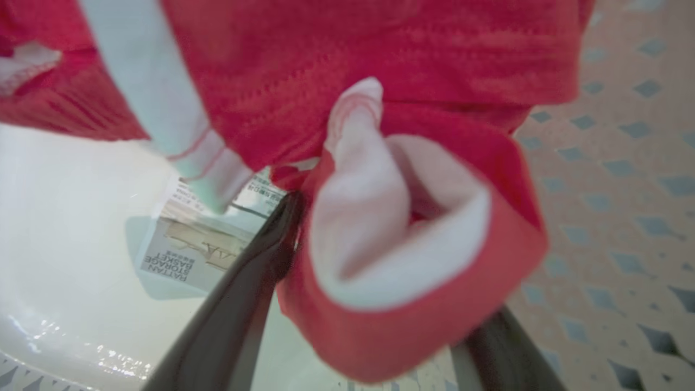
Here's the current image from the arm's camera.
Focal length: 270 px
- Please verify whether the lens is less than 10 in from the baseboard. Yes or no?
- Baseboard not found.
- Work out how far the point at (57,221) is from the camera's viewpoint. Measure in inches.
- Roughly 4.5 in.
- Find a paper label and give the pixel.
- (173,256)
